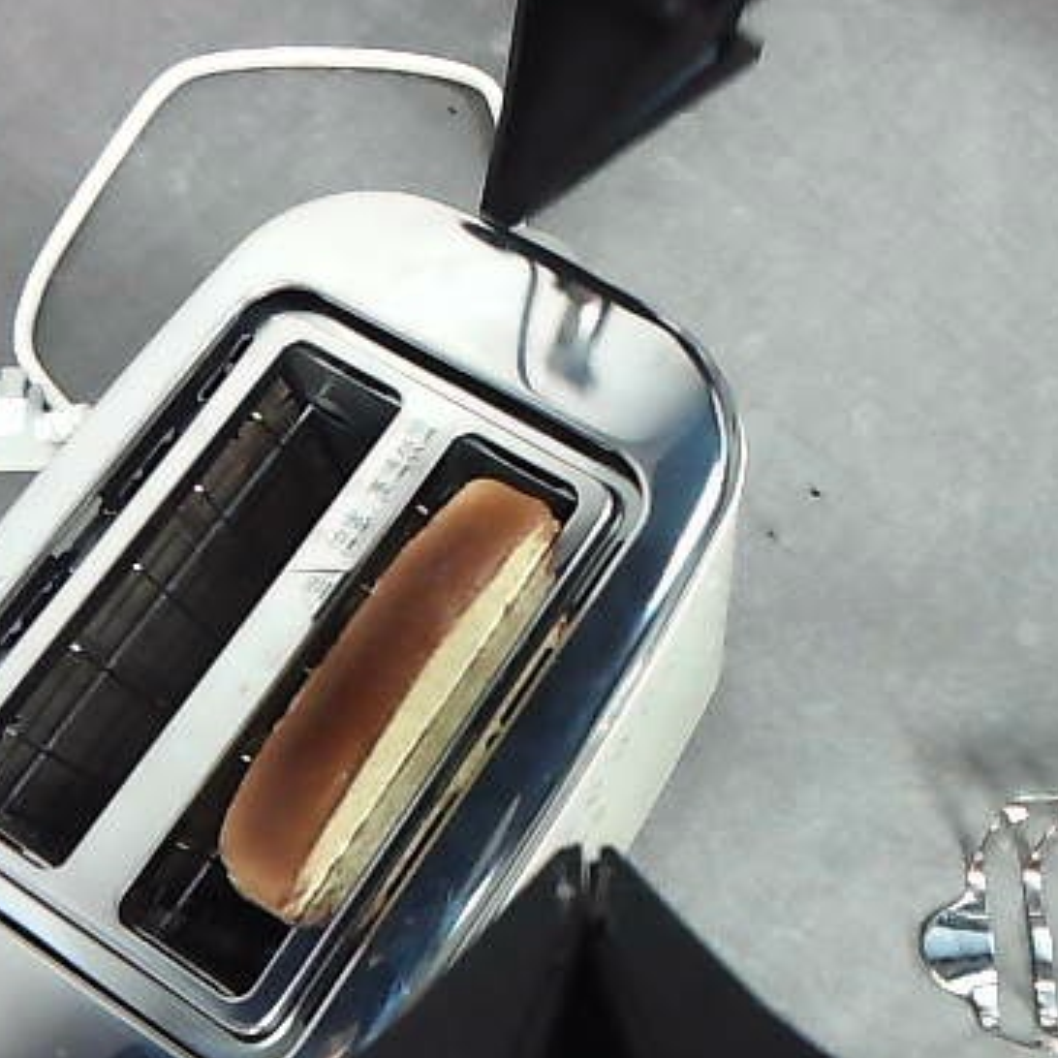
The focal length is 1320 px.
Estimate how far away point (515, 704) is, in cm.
30.1
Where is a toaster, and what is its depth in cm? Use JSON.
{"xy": [13, 928], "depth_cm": 29.6}
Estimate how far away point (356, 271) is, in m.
0.34
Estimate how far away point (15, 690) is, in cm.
32.0
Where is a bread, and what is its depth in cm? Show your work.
Location: (367, 731)
Edges: (253, 898), (524, 492)
Span in the image = √((524 - 253)² + (898 - 492)²) = 488 px
Real span ≈ 10.8 cm
Depth = focal length · real span / span in the image = 1320 · 10.8 / 488 = 29.2 cm
